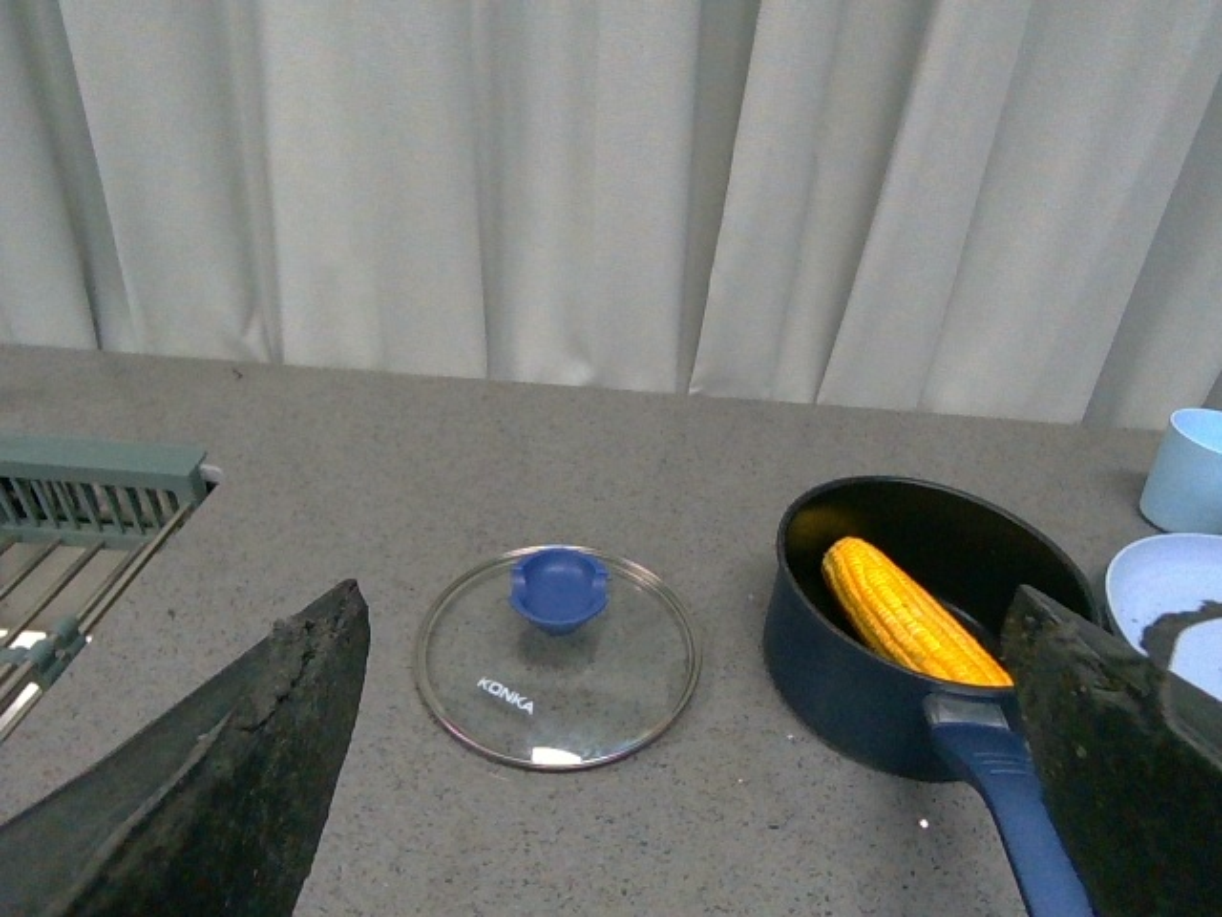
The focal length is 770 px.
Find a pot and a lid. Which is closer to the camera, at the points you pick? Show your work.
Pot: pixel (860, 669), depth ~ 37.2 cm
Lid: pixel (560, 658), depth ~ 45.6 cm
Comparison: 37.2 < 45.6
Answer: pot
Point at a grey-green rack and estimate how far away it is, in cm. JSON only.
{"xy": [77, 516], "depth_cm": 62.8}
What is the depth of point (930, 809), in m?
0.391
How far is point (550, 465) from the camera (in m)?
0.632
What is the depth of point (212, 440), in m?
0.632
